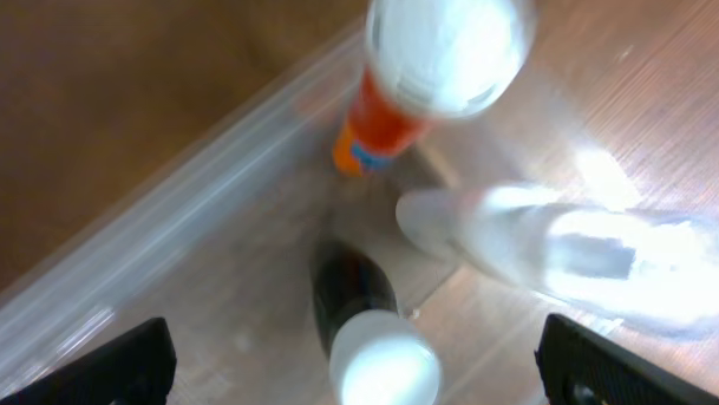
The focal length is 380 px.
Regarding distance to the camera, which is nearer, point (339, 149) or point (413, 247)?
point (339, 149)

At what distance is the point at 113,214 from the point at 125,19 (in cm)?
10.6

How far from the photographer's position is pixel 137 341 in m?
0.081

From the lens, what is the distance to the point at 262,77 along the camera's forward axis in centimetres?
21.6

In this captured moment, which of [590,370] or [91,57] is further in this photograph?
[91,57]

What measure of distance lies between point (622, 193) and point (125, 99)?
0.998 feet

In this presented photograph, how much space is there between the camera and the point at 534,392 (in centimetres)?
23.6

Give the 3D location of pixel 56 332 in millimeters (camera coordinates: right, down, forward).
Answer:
(-159, 68, 200)

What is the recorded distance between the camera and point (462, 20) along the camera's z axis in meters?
0.082

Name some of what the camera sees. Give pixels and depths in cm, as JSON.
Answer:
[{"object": "white cap", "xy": [449, 47], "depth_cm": 8.2}]

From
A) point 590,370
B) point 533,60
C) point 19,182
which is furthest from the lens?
point 533,60

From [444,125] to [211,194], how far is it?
14.0cm

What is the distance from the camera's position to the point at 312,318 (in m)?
0.218

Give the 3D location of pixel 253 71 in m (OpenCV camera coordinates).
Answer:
(-0.060, -0.074, 0.216)

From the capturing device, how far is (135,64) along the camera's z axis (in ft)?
0.681

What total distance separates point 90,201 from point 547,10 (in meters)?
0.292

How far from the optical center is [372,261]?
0.725ft

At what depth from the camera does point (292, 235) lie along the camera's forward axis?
0.217 meters
